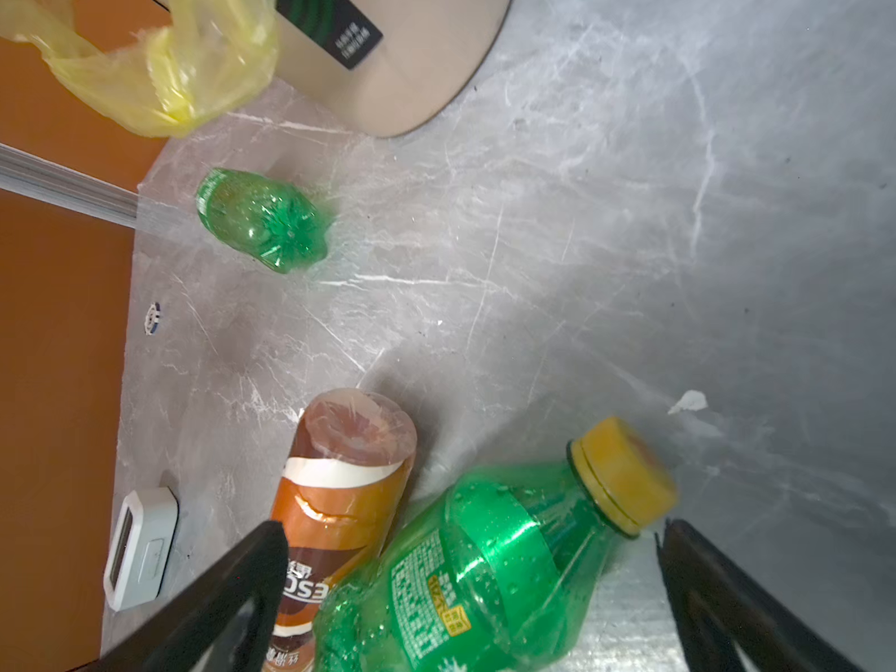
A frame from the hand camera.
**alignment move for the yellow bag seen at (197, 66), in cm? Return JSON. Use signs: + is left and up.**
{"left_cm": 10.8, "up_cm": 10.5}

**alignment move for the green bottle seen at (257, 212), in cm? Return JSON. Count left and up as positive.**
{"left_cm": 13.8, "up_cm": 3.5}

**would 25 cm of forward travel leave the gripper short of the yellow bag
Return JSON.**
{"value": false}

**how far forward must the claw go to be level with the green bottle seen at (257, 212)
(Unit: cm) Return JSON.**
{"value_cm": 19.5}

